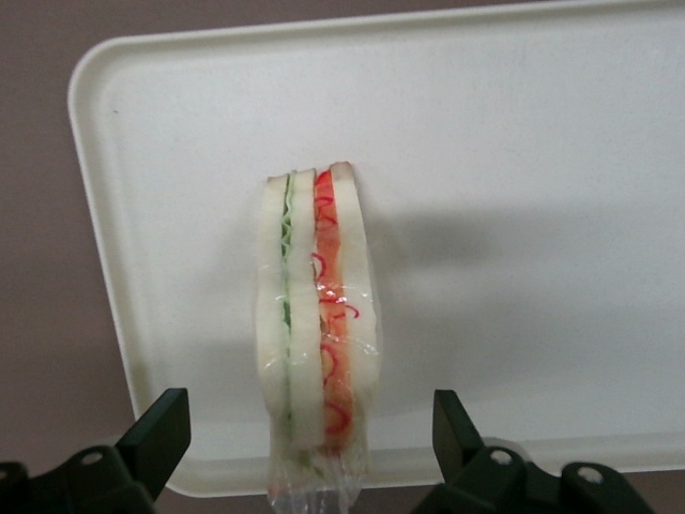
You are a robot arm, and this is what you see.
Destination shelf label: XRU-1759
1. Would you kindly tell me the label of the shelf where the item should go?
XRU-1759
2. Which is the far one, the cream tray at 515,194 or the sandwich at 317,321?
The cream tray is the farther one.
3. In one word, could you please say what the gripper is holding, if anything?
Nothing
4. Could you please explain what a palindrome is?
A palindrome is a word or phrase that reads the same forwards and backwards, such as "level".
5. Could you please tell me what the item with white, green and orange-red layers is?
It is a sandwich in clear wrapping.
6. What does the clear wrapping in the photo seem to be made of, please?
Thin transparent plastic
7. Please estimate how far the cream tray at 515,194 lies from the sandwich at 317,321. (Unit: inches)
About 5.4 inches apart.
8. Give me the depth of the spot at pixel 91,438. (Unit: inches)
It's roughly 10.5 inches from the lens.
